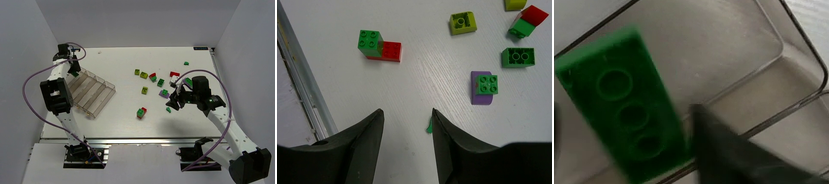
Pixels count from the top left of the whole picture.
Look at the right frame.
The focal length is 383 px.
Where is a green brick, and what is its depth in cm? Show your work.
Location: (622, 104)
Edges: (592, 42), (656, 176)
Size in pixels = √((656 − 592)² + (176 − 42)²) = 148 px
Physical size ≈ 6.2 cm
Depth = focal length × physical size / size in pixels = 383 × 6.2 / 148 = 16.0 cm
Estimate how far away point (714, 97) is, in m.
0.229
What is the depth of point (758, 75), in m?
0.224
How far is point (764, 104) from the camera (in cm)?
22.8
